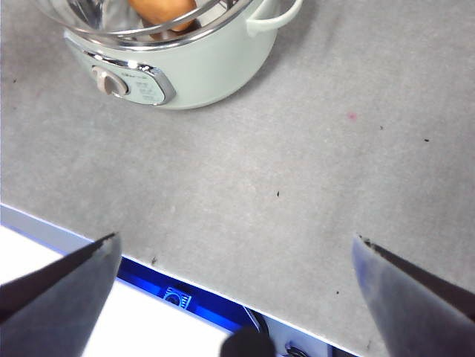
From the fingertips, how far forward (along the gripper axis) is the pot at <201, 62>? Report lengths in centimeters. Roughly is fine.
23 cm

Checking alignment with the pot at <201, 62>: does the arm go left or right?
left

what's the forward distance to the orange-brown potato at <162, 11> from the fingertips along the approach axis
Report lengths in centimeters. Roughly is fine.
28 cm

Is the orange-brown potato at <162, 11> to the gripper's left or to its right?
left

